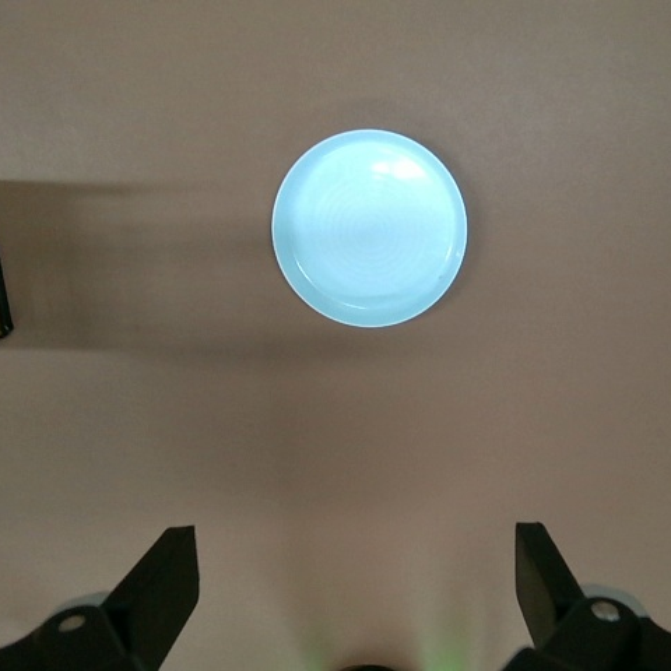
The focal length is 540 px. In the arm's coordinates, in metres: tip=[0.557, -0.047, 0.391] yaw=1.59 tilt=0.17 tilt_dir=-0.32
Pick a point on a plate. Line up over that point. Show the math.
Plate: pixel (368, 224)
Where the gripper would land: (399, 288)
Error right in the image ≈ -0.029 m
Error up in the image ≈ 0.064 m
Image right, in the arm's axes = (cos(yaw), sin(yaw)) = (cos(1.59), sin(1.59)) = (-0.019, 1.000)
Image up, in the arm's axes = (-sin(yaw), cos(yaw)) = (-1.000, -0.019)
Move = error right * image right + error up * image up = -0.029 * (-0.019, 1.000) + 0.064 * (-1.000, -0.019) = (-0.063, -0.030) m
New position = tip + move = (0.557, -0.047) + (-0.063, -0.030) = (0.494, -0.077) m
Length of the move = sqrt((-0.063)^2 + (-0.030)^2) = 0.070 m
Lined up to begin with (within 0.02 m)? 0.070 >= 0.02, so no
